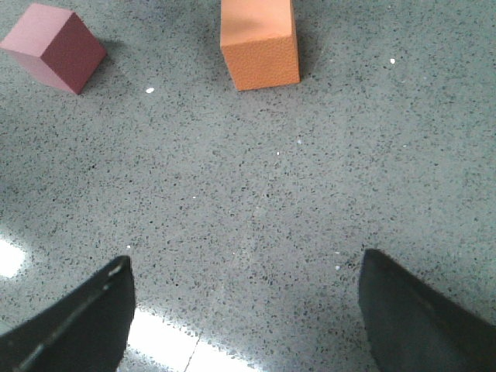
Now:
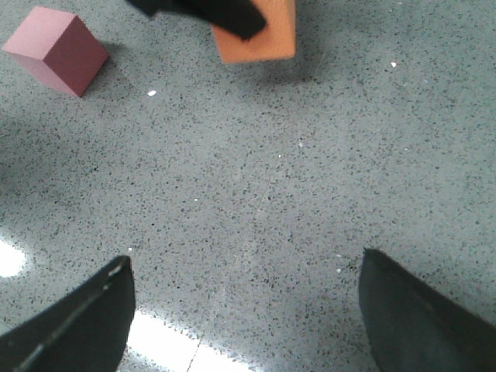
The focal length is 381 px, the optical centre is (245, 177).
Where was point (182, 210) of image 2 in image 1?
[180, 207]
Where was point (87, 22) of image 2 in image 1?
[85, 19]
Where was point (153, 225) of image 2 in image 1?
[151, 222]
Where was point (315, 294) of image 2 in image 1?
[314, 291]
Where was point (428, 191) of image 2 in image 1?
[427, 188]
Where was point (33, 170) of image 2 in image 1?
[31, 168]
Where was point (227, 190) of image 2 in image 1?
[226, 187]
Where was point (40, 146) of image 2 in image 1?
[38, 144]
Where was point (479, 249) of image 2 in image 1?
[477, 245]
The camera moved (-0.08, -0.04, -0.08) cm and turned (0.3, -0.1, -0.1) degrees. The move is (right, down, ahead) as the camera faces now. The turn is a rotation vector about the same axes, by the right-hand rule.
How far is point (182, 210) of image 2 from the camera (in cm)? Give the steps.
In image 1: (180, 207)
Lens distortion: small
Corrected for the turn = (180, 207) rotated by (-0.3, 0.1, 0.1) degrees = (181, 209)
Disparity in x = 181 − 182 = -1 px, too small to triangulate
Estimated depth ≈ 32.9 cm
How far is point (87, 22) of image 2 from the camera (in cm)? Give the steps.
In image 1: (85, 19)
Lens distortion: small
Corrected for the turn = (85, 19) rotated by (-0.3, 0.1, 0.1) degrees = (86, 21)
Disparity in x = 86 − 87 = -1 px, too small to triangulate
Estimated depth ≈ 45.8 cm
